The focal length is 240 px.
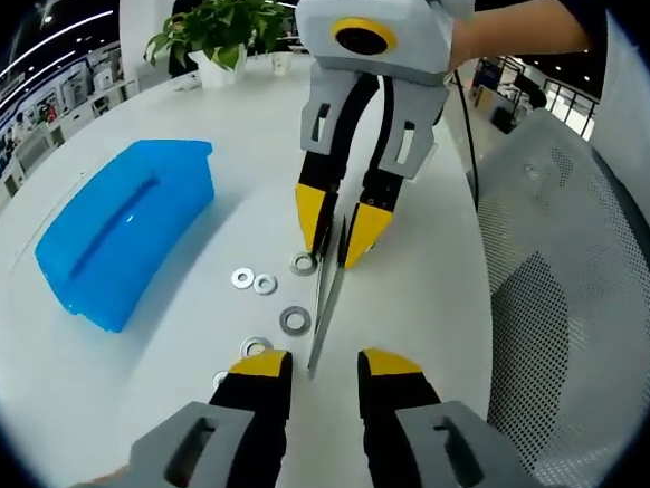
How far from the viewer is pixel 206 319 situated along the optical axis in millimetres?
130

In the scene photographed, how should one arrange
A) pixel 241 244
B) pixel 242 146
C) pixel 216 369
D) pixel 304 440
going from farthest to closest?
1. pixel 242 146
2. pixel 241 244
3. pixel 216 369
4. pixel 304 440

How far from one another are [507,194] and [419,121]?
207 mm

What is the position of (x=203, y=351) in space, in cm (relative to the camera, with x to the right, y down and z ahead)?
(-7.2, 6.4, 11.7)

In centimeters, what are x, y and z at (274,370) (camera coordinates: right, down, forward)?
(-2.1, 5.2, 8.6)

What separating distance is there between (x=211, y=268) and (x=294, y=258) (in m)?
0.061

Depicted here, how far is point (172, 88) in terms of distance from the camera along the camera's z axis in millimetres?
573

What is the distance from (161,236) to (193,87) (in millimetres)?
682

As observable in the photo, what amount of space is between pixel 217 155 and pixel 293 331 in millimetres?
230

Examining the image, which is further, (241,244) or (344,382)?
(241,244)

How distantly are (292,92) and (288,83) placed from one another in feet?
0.377

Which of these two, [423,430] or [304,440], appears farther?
[304,440]

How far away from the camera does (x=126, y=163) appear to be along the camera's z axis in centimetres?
17.4

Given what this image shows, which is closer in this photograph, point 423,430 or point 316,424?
point 423,430

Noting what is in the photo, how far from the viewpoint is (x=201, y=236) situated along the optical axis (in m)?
0.172

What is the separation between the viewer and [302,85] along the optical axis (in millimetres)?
513

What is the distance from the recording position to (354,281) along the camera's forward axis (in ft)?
0.521

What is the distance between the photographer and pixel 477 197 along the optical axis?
258 mm

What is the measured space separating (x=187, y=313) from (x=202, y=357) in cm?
3.3

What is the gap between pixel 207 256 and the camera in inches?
6.33

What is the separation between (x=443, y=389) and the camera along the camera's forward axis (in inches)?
4.40

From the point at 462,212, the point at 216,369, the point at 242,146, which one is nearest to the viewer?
the point at 216,369

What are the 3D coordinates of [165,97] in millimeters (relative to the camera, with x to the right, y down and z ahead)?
(-483, -449, 492)
